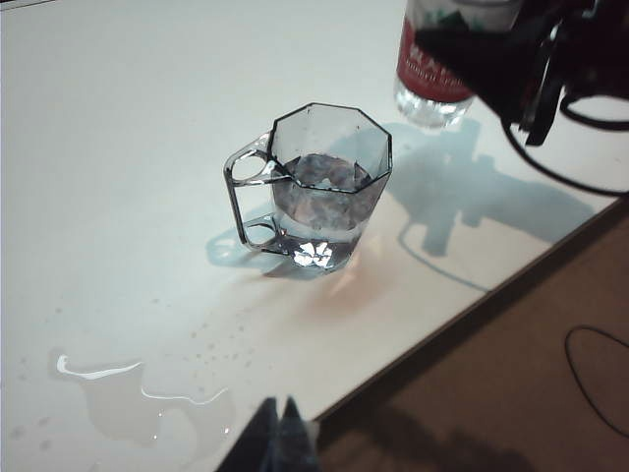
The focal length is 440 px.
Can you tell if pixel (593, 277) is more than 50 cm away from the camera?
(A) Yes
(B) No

A

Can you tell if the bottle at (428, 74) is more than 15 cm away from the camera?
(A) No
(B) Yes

B

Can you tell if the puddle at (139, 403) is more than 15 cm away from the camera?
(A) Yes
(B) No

A

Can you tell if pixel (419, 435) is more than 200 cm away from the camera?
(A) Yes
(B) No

B

